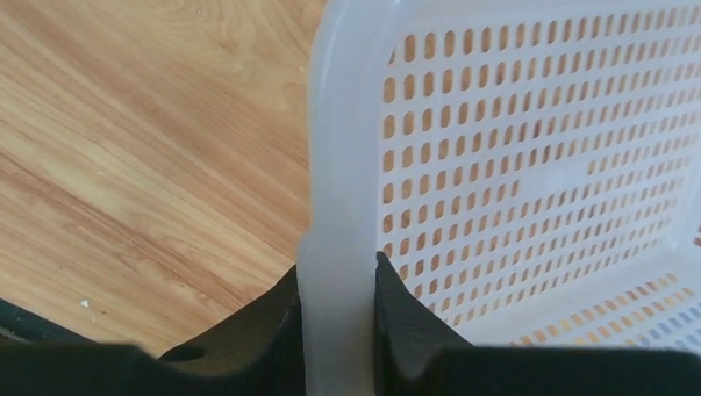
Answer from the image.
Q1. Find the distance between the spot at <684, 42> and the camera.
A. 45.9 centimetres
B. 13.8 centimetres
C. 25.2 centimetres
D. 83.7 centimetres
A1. C. 25.2 centimetres

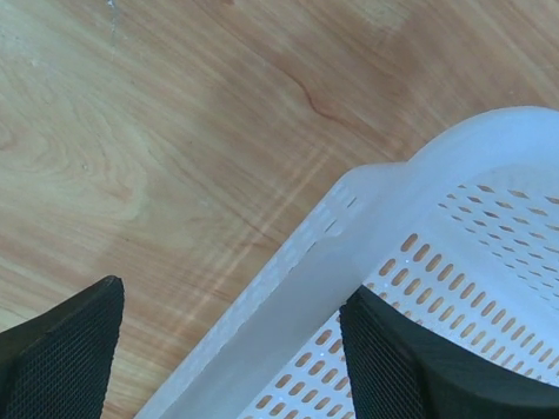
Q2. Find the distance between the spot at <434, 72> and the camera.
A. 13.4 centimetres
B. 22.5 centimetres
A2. B. 22.5 centimetres

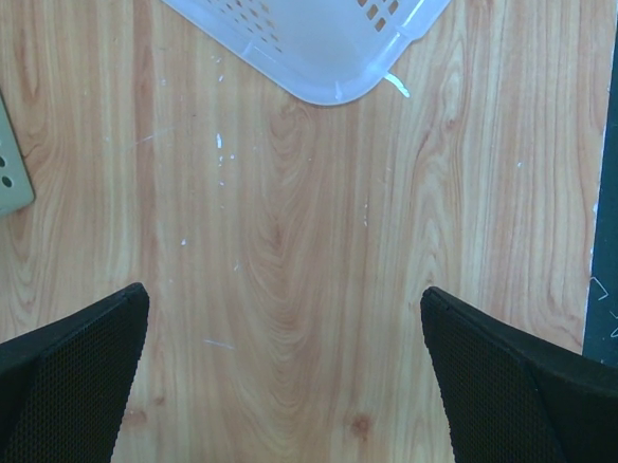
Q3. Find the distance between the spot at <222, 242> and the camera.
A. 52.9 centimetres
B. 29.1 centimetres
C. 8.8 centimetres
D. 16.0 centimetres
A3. B. 29.1 centimetres

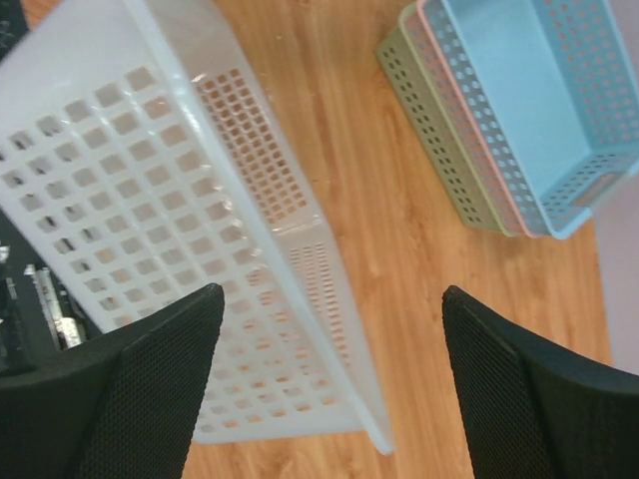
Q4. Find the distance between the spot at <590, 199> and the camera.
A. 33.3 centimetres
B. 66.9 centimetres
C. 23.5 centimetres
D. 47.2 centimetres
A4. D. 47.2 centimetres

